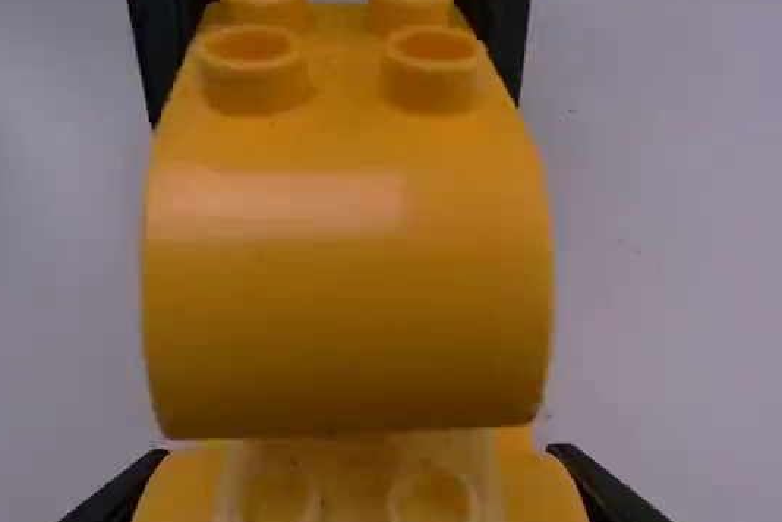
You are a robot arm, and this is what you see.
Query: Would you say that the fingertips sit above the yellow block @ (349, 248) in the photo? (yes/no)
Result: No.
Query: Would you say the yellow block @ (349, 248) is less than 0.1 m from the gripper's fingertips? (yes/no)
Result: Yes.
